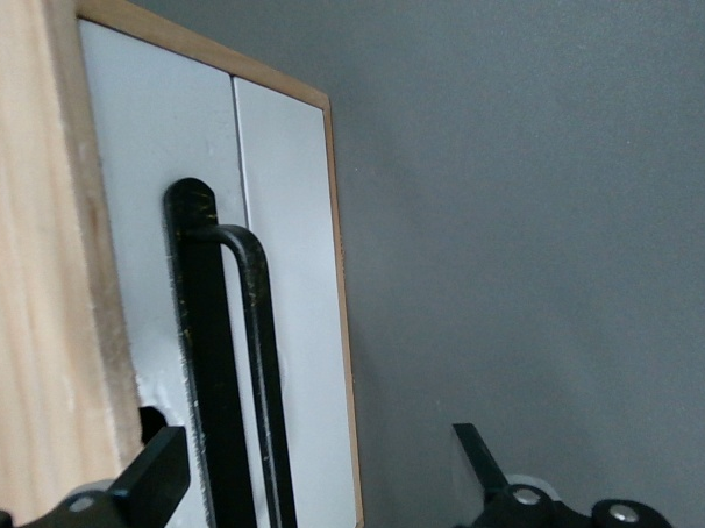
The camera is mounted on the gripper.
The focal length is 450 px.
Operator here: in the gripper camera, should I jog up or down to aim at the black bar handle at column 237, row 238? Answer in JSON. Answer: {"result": "up"}
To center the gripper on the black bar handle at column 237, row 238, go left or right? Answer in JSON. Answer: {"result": "left"}
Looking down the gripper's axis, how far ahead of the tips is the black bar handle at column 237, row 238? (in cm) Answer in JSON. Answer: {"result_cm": 3.1}
